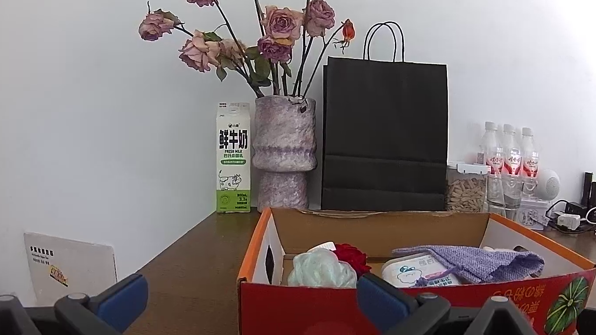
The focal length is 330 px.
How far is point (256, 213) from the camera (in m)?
0.70
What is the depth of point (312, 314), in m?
0.20
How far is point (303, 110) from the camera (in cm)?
61.8
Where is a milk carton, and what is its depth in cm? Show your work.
Location: (234, 158)
Edges: (216, 157), (250, 157)
Size in pixels = 250 - 216 = 34 px
Physical size ≈ 7.0 cm
Depth = focal length * physical size / size in pixels = 330 * 7.0 / 34 = 67.9 cm
